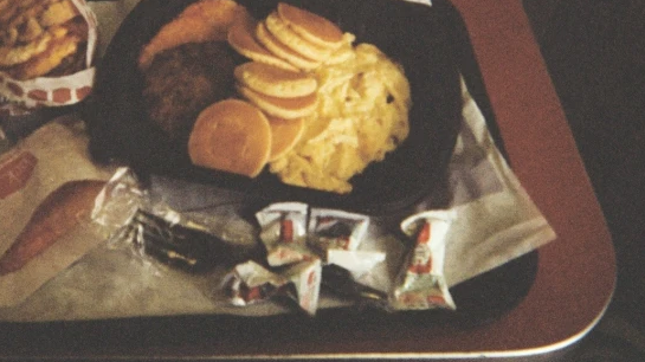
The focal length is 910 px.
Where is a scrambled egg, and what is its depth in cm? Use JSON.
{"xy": [349, 121], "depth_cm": 54.7}
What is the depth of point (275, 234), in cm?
48.8
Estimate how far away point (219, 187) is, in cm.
49.3
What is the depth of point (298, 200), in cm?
48.9
